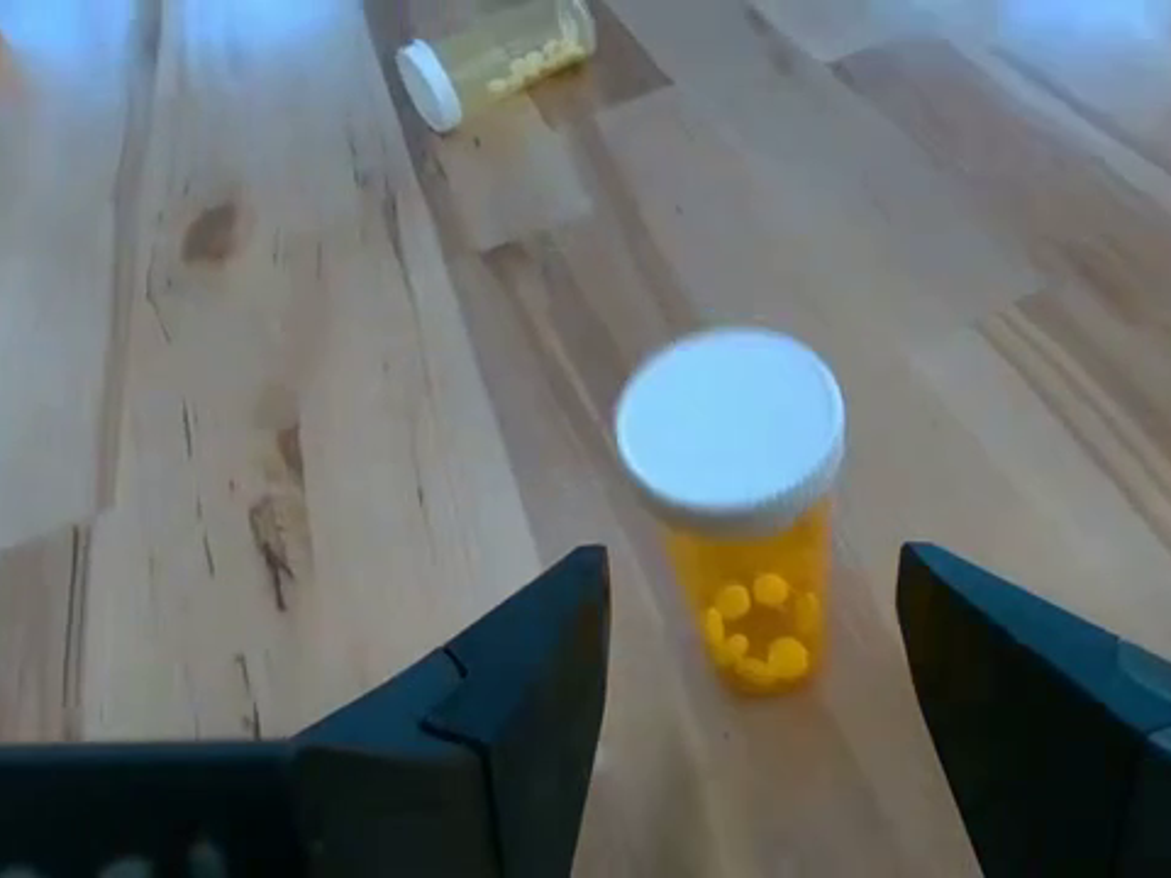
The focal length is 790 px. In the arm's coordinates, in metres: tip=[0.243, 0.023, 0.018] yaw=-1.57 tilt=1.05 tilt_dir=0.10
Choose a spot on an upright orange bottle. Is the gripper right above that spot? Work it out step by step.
Upright orange bottle: at (740, 498)
Spot straight below the gripper: (768, 575)
Offset right in the image ~ -0.001 m
Offset up in the image ~ -0.007 m (measured in the arm's xy plane; from this camera angle, the point appears above the landing spot)
Image right, in the arm's axes = (cos(yaw), sin(yaw)) = (cos(-1.57), sin(-1.57)) = (0.001, -1.000)
Image up, in the arm's axes = (-sin(yaw), cos(yaw)) = (1.000, 0.001)
Move = offset right * image right + offset up * image up = -0.001 * (0.001, -1.000) + (-0.007) * (1.000, 0.001) = (-0.007, 0.001) m
New position = tip + move = (0.243, 0.023) + (-0.007, 0.001) = (0.236, 0.024) m
Distance to move = sqrt((-0.007)**2 + 0.001**2) = 0.007 m
Lined up (within 0.02 m)? 0.007 < 0.02, so yes
